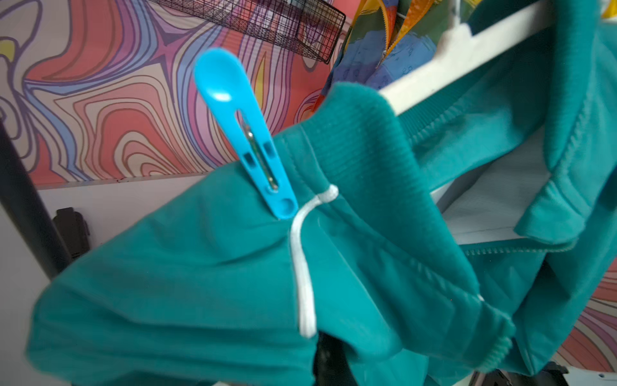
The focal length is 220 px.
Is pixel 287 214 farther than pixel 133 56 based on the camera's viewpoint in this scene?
No

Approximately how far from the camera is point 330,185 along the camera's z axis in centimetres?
7.9

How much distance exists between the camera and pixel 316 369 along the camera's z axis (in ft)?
0.209

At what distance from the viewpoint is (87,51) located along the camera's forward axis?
15.48 inches

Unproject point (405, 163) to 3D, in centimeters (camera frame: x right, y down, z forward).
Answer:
(2.9, -0.8, 6.7)

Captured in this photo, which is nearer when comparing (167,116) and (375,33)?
(375,33)

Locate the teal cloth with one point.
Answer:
(200, 266)

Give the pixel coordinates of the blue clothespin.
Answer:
[247, 141]

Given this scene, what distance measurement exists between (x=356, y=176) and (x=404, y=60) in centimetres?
32.0

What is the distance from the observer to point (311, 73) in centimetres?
68.4

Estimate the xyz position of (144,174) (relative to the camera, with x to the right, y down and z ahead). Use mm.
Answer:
(-436, -39, 568)

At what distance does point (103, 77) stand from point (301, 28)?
454 mm

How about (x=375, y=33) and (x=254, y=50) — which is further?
(x=254, y=50)

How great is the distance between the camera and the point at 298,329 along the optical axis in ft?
0.228

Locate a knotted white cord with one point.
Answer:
(299, 250)

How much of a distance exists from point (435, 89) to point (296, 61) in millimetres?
640

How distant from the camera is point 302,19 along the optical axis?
55.2 cm

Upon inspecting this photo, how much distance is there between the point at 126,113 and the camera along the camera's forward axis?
47.8 cm

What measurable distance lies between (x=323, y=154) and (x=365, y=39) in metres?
0.489

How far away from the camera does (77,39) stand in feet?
1.242
